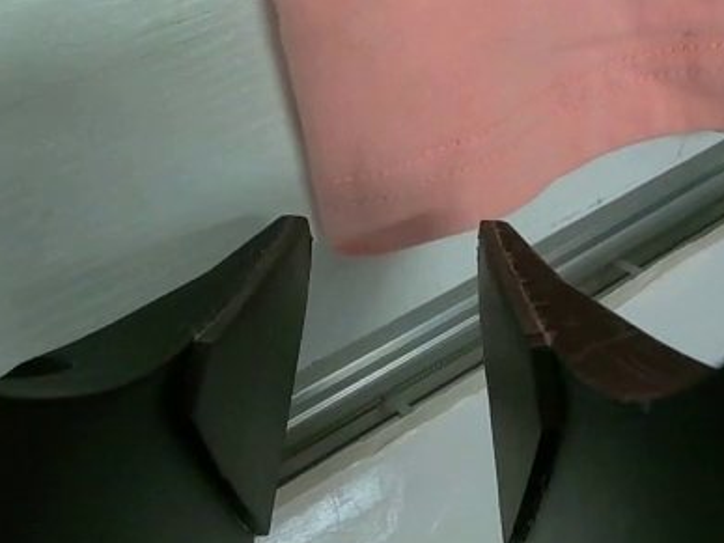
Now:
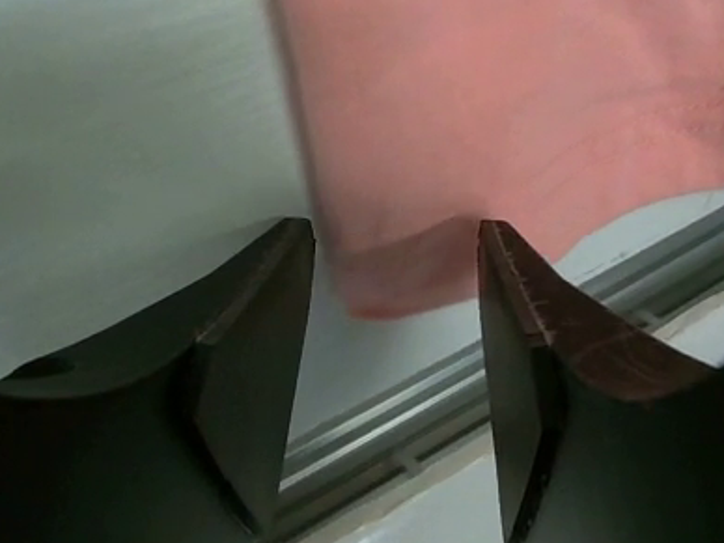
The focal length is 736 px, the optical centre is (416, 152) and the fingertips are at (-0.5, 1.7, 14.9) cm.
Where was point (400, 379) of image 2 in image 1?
[389, 320]
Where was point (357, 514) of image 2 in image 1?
[353, 451]
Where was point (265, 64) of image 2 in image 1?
[250, 13]
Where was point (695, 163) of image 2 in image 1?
[662, 107]
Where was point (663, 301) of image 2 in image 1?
[643, 252]
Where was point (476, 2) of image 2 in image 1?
out of view
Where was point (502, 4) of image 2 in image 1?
out of view
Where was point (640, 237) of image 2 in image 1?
[616, 185]
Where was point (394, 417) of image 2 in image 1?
[387, 363]
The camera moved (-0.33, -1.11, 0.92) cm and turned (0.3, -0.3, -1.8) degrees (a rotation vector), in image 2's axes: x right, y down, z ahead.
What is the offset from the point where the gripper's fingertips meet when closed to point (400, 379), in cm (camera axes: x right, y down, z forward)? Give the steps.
Match in image 1: (389, 320)
Lens distortion: small
Corrected for the turn = (389, 320) rotated by (-0.3, 0.3, 1.8) degrees = (387, 323)
Parallax in y = 323 − 379 = -56 px
Pixels from centre = 323 − 152 = 171 px
Depth = (focal length × move down − pixels from centre × move ahead) ÷ parallax = (736 × (-1.11) − 171 × 0.92) ÷ (-56) = (-816.96 − 157.32) ÷ (-56) = -974.28 ÷ (-56) = 17.4 cm
Right of the camera = (x − centre x) × depth ÷ focal length = (400 − 416) × 17.4 ÷ 736 = -0.4 cm
Down from the camera = (y − centre y) × depth ÷ focal length = (379 − 152) × 17.4 ÷ 736 = 5.4 cm
From the fingertips = (right, down, depth) − fingertips = (-0.4, 5.4, 17.4) − (-0.5, 1.7, 14.9) = (0.1, 3.7, 2.5) cm
If I closed now, would that point be between the fingertips? no
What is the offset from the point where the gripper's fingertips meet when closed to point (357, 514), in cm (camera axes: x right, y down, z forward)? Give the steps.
Match in image 1: (353, 451)
Lens distortion: small
Corrected for the turn = (353, 451) rotated by (-0.3, 0.3, 1.8) degrees = (347, 453)
Parallax in y = 453 − 514 = -61 px
Pixels from centre = 453 − 152 = 301 px
Depth = (focal length × move down − pixels from centre × move ahead) ÷ parallax = (736 × (-1.11) − 301 × 0.92) ÷ (-61) = (-816.96 − 276.92) ÷ (-61) = -1093.88 ÷ (-61) = 17.9 cm
Right of the camera = (x − centre x) × depth ÷ focal length = (357 − 416) × 17.9 ÷ 736 = -1.4 cm
Down from the camera = (y − centre y) × depth ÷ focal length = (514 − 152) × 17.9 ÷ 736 = 8.8 cm
From the fingertips = (right, down, depth) − fingertips = (-1.4, 8.8, 17.9) − (-0.5, 1.7, 14.9) = (-0.9, 7.1, 3.0) cm
If I closed now, would that point be between the fingertips? no
